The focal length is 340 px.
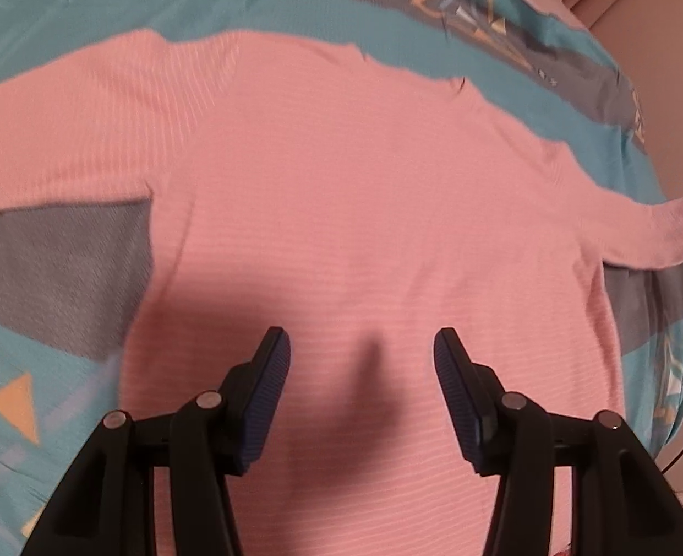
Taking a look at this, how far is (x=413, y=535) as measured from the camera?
0.145 m

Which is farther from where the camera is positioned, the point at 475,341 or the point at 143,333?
the point at 475,341

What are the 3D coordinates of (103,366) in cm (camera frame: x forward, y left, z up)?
(12.8, 11.3, -4.4)

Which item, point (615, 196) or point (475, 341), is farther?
point (615, 196)

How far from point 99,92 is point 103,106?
0.015 metres

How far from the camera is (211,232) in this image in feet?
0.549

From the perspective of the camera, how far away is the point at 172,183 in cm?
16.5

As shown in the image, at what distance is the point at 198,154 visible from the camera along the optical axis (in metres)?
0.176

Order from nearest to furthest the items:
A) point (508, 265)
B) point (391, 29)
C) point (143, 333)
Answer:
point (143, 333) → point (508, 265) → point (391, 29)

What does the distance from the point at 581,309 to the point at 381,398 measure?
0.213 metres

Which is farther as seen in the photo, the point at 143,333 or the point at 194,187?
the point at 194,187

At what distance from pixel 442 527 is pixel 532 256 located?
0.700 ft

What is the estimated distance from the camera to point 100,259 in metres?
0.142

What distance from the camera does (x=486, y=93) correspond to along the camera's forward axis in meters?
0.317

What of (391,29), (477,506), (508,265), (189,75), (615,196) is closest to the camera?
(477,506)

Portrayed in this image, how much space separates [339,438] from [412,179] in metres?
0.173

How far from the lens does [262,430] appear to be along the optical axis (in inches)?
3.24

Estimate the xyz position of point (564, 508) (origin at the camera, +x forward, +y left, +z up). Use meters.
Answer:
(0.177, -0.169, -0.189)

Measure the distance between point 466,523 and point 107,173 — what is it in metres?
0.292

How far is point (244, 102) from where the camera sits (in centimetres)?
20.1

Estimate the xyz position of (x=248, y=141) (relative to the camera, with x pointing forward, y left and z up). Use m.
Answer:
(0.192, 0.059, 0.083)

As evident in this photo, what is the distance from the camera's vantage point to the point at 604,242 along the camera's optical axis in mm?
285

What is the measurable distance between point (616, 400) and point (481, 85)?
0.367 m
